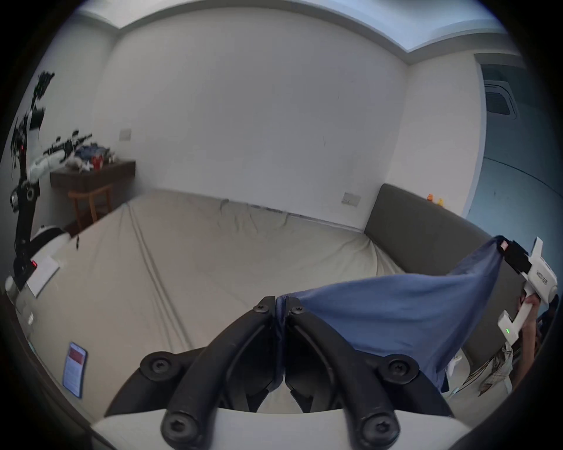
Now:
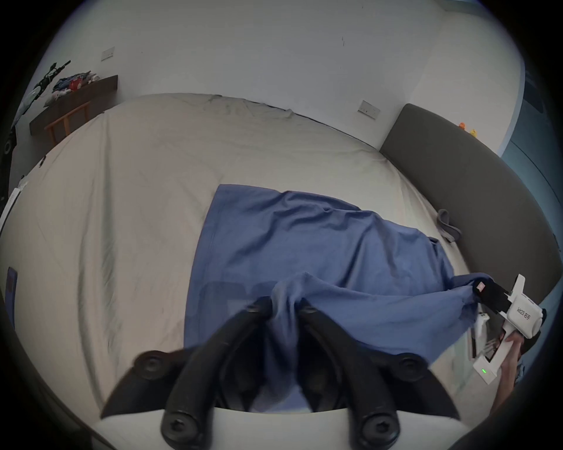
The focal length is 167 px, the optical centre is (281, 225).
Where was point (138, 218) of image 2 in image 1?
[205, 334]
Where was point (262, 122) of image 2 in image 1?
[264, 238]
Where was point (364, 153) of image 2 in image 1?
[347, 247]
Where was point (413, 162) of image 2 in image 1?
[391, 240]
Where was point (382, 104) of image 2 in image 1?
[361, 190]
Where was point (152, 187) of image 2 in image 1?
[206, 313]
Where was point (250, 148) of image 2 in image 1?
[259, 274]
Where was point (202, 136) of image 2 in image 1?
[225, 265]
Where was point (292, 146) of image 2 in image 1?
[287, 264]
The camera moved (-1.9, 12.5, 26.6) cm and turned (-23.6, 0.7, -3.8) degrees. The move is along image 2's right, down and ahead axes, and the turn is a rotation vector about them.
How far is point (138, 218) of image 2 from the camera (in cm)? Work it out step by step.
Same point in image 1: (205, 334)
Lens distortion: too large to triangulate
Estimated depth ≈ 18.7 cm
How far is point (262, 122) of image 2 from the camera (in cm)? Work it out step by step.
Same point in image 1: (264, 238)
Lens distortion: too large to triangulate
Estimated depth ≈ 62.0 cm
